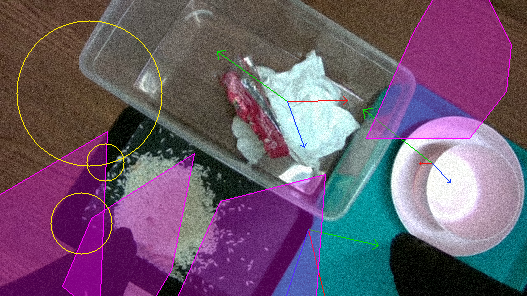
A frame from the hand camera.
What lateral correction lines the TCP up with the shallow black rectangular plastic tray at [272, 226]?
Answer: 1.0 cm to the right
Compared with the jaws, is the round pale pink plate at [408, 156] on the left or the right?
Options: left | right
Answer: right
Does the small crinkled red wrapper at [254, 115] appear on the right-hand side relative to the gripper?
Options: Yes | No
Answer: No
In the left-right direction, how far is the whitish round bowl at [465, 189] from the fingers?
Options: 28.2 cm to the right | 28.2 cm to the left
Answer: 28.2 cm to the right
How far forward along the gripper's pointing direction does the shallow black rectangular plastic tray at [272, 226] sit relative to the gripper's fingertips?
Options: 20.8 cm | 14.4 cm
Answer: 20.8 cm
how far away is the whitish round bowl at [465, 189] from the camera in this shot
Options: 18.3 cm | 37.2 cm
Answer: 37.2 cm
